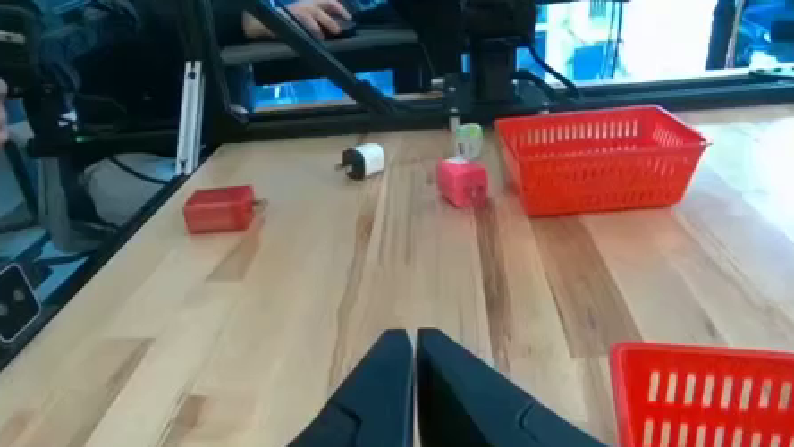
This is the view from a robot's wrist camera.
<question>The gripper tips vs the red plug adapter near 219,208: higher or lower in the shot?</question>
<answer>lower</answer>
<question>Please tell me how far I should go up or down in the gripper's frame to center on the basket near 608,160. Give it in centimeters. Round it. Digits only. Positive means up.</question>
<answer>-4</answer>
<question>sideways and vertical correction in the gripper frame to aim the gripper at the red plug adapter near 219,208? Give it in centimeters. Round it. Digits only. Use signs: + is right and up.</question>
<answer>(-15, -9)</answer>
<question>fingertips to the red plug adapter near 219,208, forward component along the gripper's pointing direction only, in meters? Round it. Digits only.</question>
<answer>0.40</answer>
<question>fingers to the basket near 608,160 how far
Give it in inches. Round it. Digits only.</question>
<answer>16</answer>
